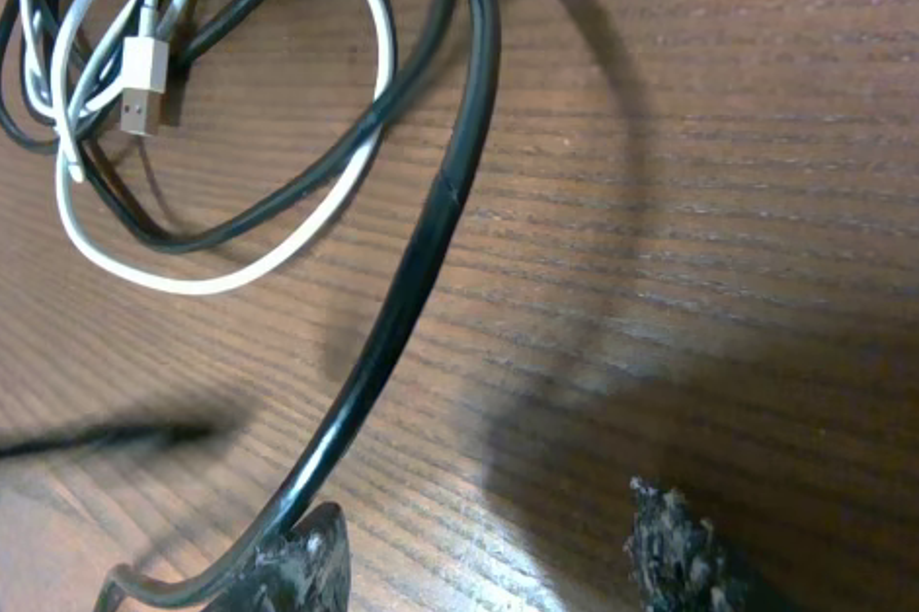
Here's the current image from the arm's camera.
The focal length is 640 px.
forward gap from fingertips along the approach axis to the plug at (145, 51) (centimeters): 11.9
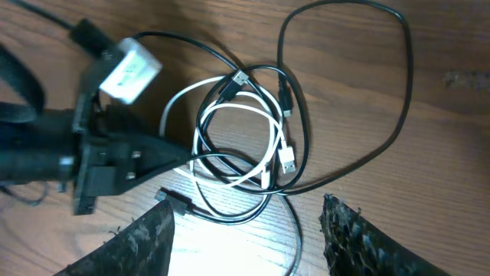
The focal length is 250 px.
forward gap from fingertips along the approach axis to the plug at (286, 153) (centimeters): 15.2
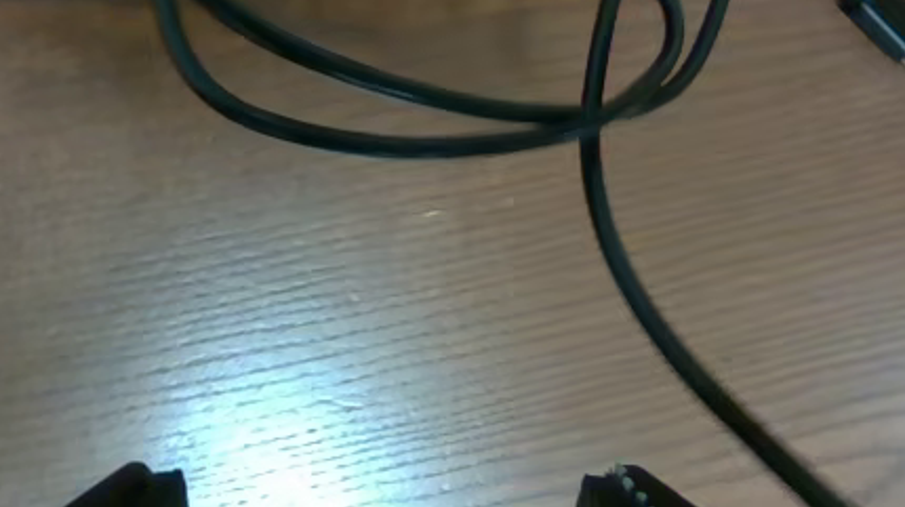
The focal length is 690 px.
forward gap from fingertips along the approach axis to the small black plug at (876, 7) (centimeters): 15.3
